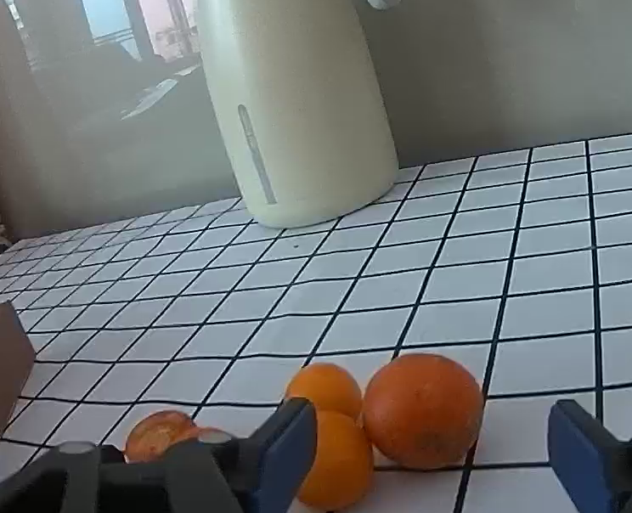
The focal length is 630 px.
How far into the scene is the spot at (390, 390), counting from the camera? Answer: 21 centimeters, roughly.
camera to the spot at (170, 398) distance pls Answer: The spot at (170, 398) sits about 33 centimeters away.
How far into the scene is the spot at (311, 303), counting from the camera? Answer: It's roughly 37 centimeters from the lens.
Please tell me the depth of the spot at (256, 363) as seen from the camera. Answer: 33 centimeters from the camera.
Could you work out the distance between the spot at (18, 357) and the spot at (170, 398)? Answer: 15 centimeters or so.
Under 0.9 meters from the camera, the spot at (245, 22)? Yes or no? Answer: yes
